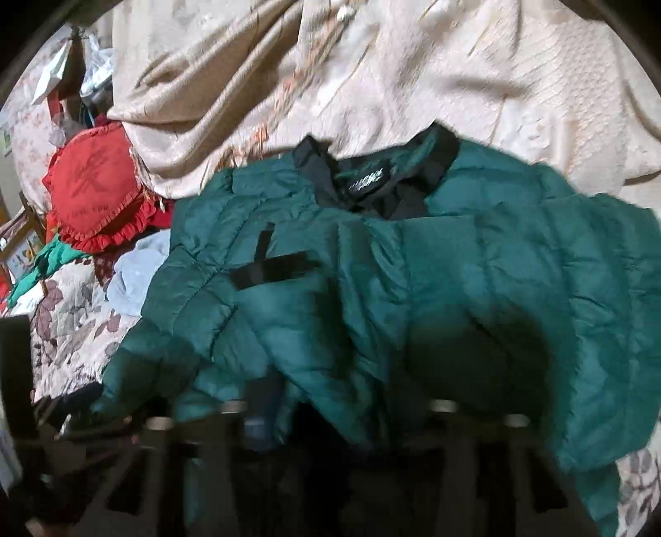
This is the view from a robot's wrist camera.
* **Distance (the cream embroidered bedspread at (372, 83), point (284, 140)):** 133 millimeters
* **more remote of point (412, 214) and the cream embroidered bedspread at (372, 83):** the cream embroidered bedspread at (372, 83)
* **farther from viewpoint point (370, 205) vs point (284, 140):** point (284, 140)
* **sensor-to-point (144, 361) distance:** 171 millimeters
